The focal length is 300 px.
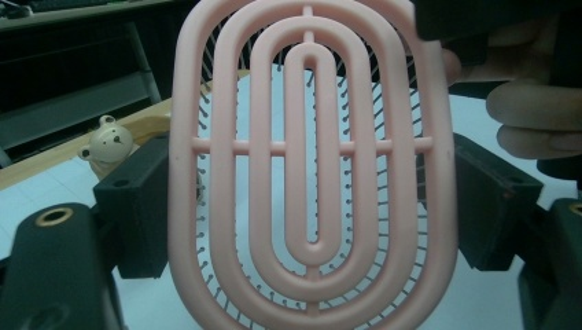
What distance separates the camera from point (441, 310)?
7.49 inches

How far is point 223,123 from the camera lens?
2.85 inches

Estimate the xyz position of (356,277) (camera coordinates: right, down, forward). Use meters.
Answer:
(0.016, 0.027, 0.072)

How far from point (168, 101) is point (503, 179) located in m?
0.58

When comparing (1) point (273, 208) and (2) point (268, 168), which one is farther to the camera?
(1) point (273, 208)

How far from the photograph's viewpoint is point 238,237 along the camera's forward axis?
10.10 inches

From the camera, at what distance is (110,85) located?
1610 mm

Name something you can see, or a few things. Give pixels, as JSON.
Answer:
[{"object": "brush", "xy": [312, 171]}]

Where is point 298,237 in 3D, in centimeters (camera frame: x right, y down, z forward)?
(0.2, 1.7, 7.3)

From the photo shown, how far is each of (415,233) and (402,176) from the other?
0.045ft

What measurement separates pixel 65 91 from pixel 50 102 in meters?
0.09

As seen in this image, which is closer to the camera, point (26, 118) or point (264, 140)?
point (264, 140)

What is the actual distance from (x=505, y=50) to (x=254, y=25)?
0.365ft

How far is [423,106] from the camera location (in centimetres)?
7.6

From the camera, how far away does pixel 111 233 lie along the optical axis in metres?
0.06

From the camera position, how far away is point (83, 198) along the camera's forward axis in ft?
1.02

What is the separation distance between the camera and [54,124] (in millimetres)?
1468

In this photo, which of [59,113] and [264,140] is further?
[59,113]
